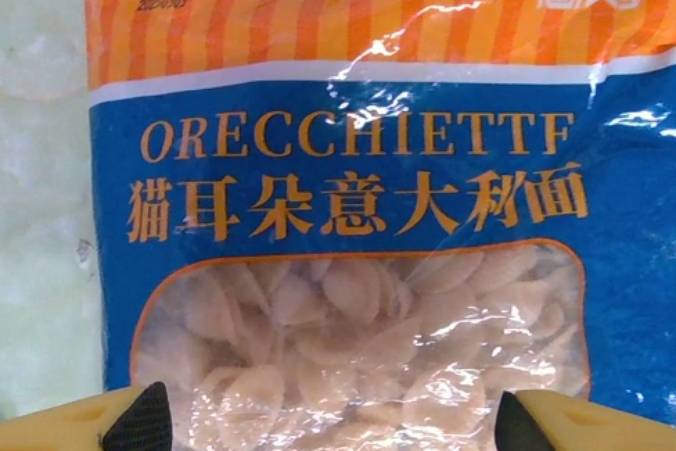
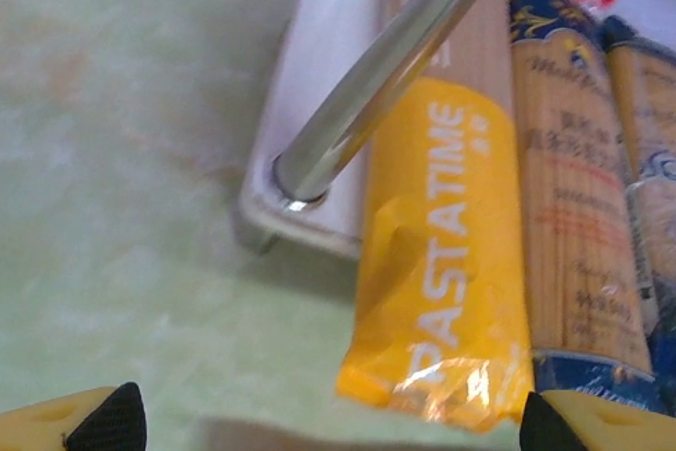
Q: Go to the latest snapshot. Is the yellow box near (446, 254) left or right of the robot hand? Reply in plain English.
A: To bring the tool in line with the yellow box near (446, 254), nudge it right.
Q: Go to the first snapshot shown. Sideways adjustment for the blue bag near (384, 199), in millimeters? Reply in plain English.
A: To line the gripper up with the blue bag near (384, 199), it needs to move 12 millimeters right.
